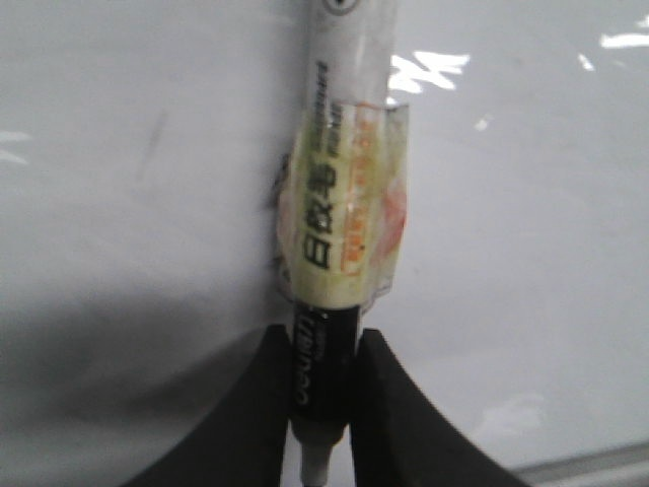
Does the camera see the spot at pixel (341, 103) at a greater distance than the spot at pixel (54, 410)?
No
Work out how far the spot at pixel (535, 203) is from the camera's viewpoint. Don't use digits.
Thirteen centimetres
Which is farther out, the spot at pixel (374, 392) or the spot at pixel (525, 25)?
The spot at pixel (525, 25)
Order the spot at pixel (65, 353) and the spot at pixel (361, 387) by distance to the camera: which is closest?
The spot at pixel (361, 387)
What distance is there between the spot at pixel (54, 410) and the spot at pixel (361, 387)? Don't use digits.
Eight centimetres
